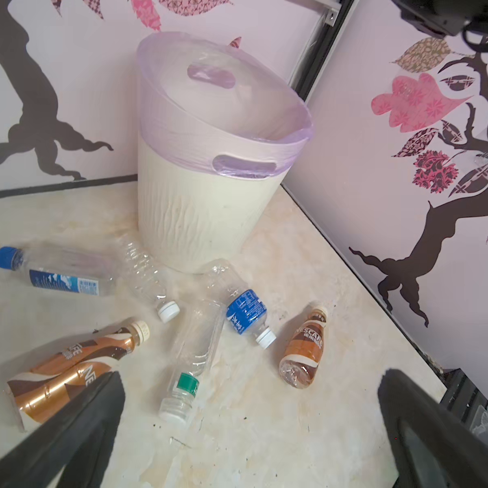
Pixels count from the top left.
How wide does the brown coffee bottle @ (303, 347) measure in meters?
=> 0.06 meters
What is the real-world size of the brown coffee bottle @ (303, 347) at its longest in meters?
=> 0.16 meters
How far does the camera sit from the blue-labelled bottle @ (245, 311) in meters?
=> 0.46 meters
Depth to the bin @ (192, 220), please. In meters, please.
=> 0.42 meters
